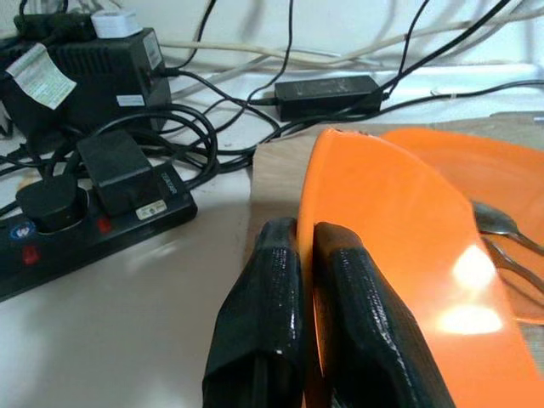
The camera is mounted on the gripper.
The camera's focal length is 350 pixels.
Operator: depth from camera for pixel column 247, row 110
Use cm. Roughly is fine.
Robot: 44
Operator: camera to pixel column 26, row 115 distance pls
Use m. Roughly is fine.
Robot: 0.34
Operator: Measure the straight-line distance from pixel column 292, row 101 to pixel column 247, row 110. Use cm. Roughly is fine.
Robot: 6
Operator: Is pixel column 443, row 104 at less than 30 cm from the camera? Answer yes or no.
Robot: No.
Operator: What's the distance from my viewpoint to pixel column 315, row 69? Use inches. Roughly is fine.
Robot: 18
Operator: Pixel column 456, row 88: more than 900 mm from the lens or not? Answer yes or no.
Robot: No.
